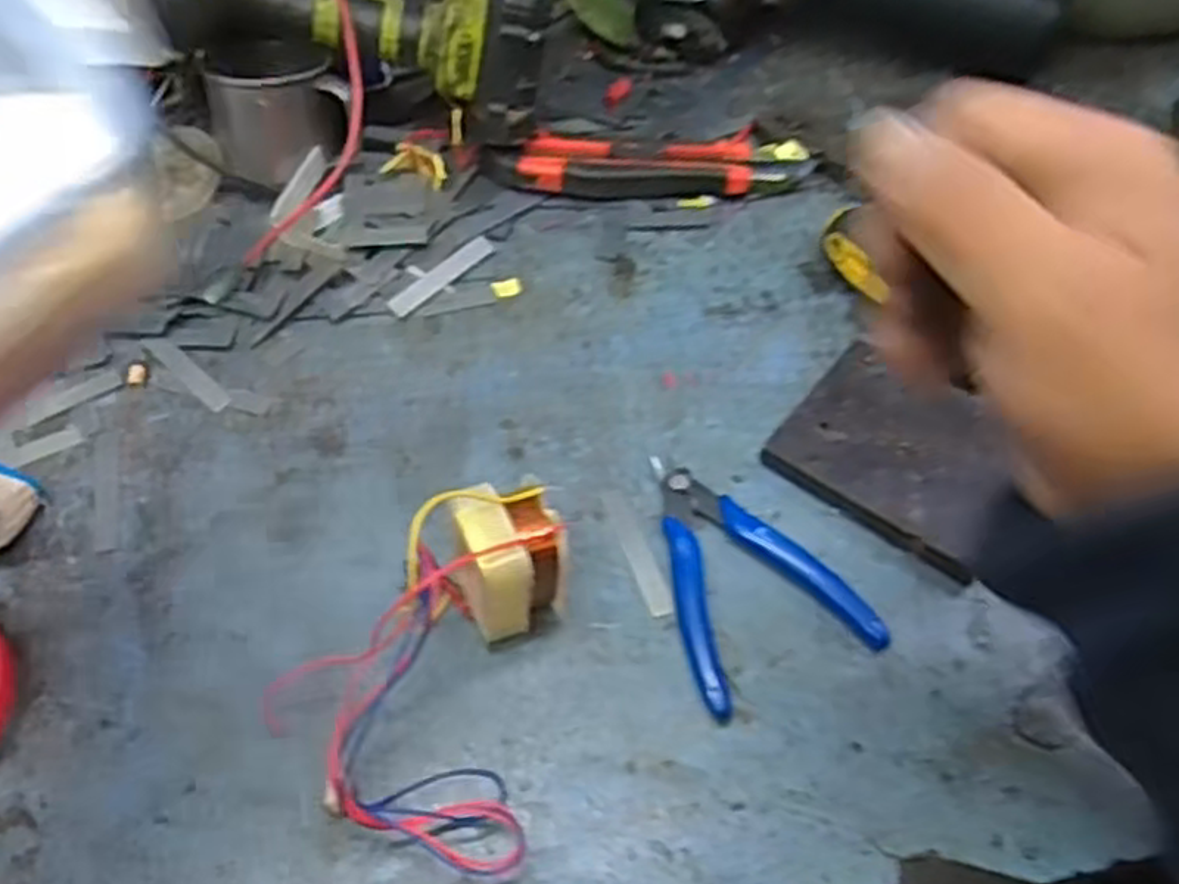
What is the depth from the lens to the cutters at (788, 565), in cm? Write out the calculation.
Edge pixels: (651, 456), (888, 645)
True span across the view ≈ 12.9 cm
Apparent span = √((888 − 651)² + (645 − 456)²) = 303 px
Focal length ≈ 1030 px
Depth = focal length × true span ÷ apparent span = 1030 × 12.9 ÷ 303 = 43.9 cm
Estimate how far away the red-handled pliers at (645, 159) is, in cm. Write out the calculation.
Edge pixels: (479, 168), (812, 161)
True span across the view ≈ 18.1 cm
Apparent span = √((812 − 479)² + (168 − 161)²) = 333 px
Depth = focal length × true span ÷ apparent span = 1030 × 18.1 ÷ 333 = 56.0 cm
